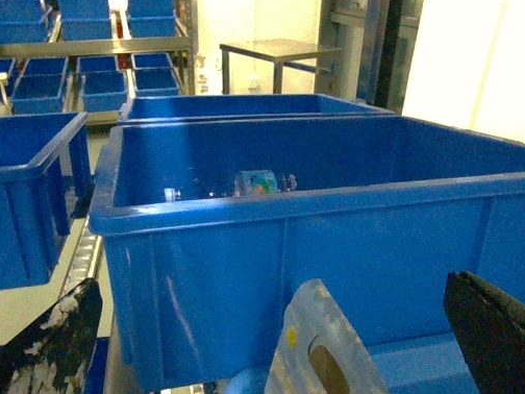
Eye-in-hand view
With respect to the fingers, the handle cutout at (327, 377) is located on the right.
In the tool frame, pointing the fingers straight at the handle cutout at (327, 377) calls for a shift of 3.6 cm to the right and 12.4 cm down.
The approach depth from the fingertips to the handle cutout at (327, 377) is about 6.4 cm.
